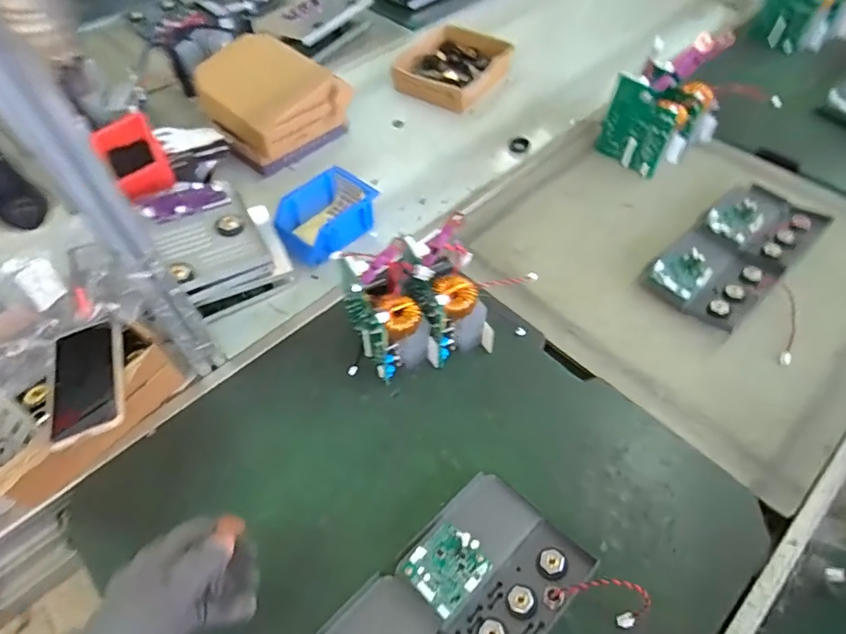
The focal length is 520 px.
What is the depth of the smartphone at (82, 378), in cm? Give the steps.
Edges: (113, 321), (52, 450)
Actual size across the view: about 16.0 cm
Size in pixels = sqrt((113 - 52)^2 + (450 - 321)^2) = 143 px
Depth = focal length * actual size / size in pixels = 520 * 16.0 / 143 = 58.2 cm
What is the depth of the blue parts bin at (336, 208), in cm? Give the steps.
Edges: (285, 247), (375, 187)
Actual size across the view: about 17.5 cm
Size in pixels = sqrt((375 - 285)^2 + (247 - 187)^2) = 108 px
Depth = focal length * actual size / size in pixels = 520 * 17.5 / 108 = 84.3 cm
